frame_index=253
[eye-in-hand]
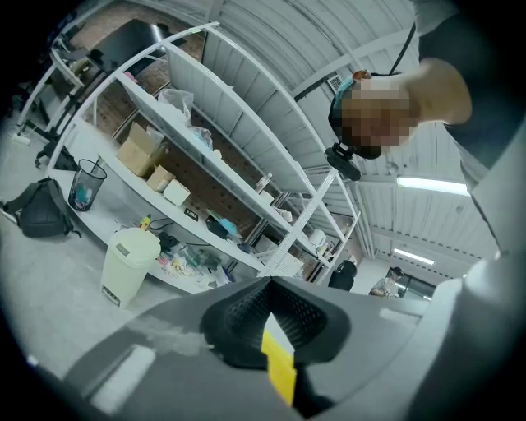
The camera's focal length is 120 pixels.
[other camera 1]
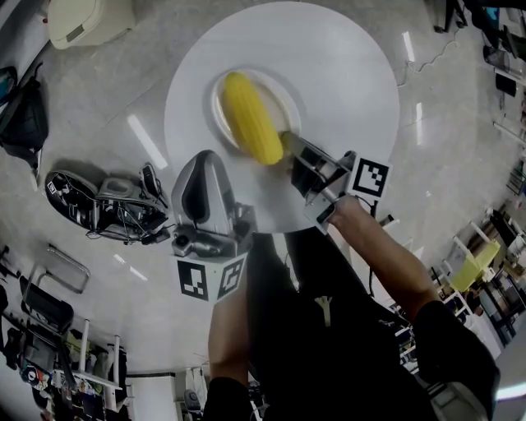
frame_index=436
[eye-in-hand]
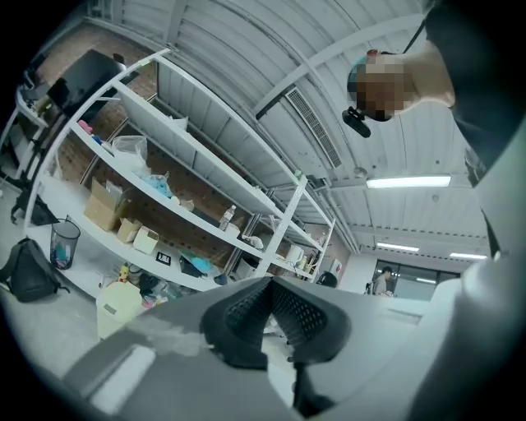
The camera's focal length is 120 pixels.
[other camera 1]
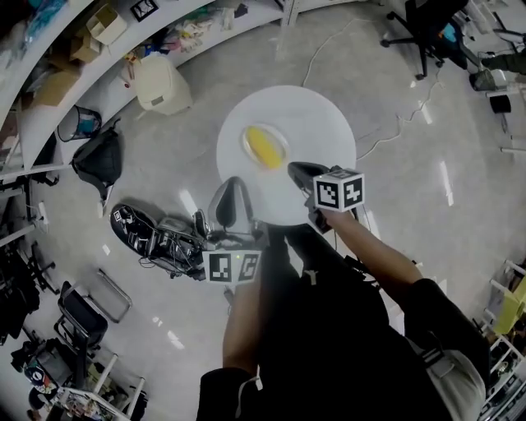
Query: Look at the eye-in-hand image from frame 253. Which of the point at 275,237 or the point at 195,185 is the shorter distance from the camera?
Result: the point at 195,185
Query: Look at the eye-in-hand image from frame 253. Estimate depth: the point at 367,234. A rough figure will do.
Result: 2.8m
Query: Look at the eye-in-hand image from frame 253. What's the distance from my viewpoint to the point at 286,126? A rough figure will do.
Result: 1.1m
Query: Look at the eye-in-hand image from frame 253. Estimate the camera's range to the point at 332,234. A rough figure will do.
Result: 1.7m
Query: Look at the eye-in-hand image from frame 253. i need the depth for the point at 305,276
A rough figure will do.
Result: 2.3m
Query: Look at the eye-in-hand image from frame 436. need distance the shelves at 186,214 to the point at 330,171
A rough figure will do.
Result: 2.4m
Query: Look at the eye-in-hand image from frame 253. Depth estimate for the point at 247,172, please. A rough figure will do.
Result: 1.4m
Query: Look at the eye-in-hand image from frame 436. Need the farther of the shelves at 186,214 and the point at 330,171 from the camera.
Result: the point at 330,171
